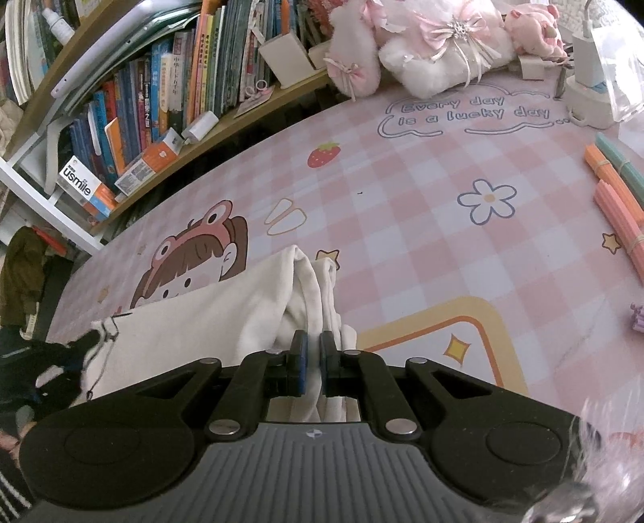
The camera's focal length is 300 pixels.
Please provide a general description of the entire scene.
A gripper is positioned over a cream-coloured cloth item on a surface with a pink and white checked pattern, decorated with a cartoon girl, a flower, a strawberry and stars. A wooden shelf of books and small boxes stands at the upper left, while fluffy white and pink items with bows rest along the top. Several pastel-coloured pens or markers lie at the right edge.

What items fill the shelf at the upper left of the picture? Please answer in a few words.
A row of books

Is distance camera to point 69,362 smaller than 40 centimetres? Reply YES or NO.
YES

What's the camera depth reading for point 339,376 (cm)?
About 9.4 centimetres

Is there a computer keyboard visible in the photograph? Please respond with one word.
No

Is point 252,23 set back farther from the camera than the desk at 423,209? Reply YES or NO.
YES

